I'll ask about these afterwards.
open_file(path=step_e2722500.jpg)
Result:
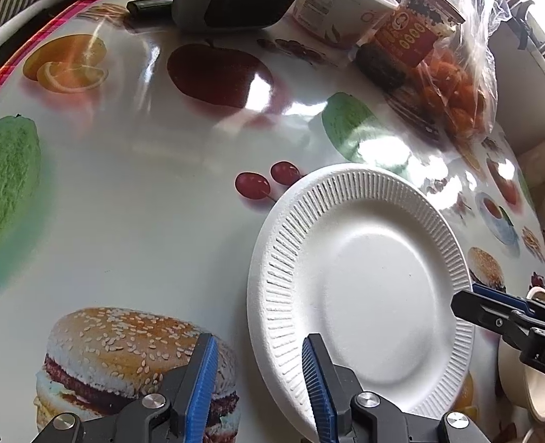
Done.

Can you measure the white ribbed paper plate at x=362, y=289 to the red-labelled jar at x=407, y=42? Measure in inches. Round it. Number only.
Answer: 10
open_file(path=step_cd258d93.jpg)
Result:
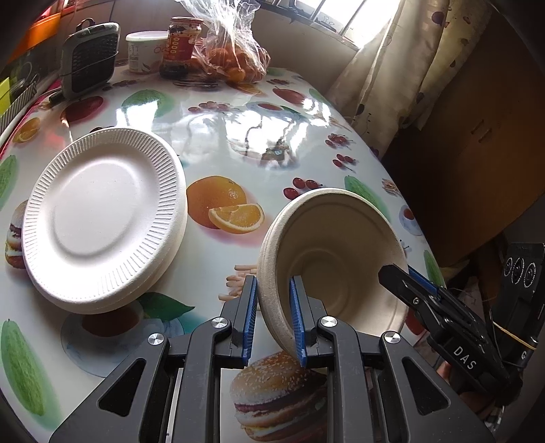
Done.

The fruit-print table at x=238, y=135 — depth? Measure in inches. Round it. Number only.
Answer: 11
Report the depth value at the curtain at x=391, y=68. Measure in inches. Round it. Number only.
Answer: 16
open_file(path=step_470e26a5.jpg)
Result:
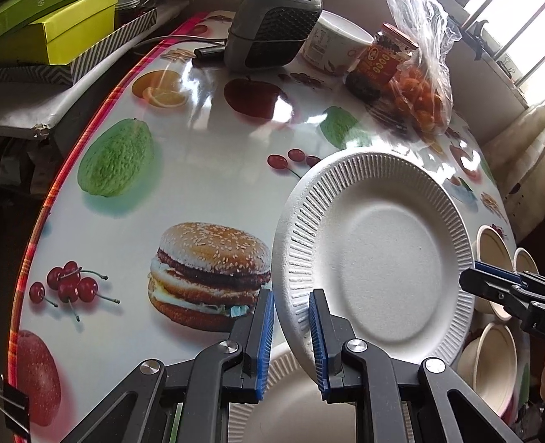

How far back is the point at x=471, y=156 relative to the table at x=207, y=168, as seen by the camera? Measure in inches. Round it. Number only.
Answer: 9
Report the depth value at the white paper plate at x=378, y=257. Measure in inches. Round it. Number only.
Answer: 6
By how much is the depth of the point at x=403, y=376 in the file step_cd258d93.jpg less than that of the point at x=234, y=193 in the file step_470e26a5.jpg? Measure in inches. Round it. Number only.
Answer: 7
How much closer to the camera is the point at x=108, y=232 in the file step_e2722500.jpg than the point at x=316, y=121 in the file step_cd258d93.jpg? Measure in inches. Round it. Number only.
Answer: 10
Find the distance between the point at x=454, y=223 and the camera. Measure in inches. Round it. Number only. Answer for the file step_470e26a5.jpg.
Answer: 7
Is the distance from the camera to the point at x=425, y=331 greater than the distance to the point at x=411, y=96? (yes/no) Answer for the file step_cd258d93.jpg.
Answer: No.
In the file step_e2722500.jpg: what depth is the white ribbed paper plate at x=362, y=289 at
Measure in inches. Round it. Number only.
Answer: 7
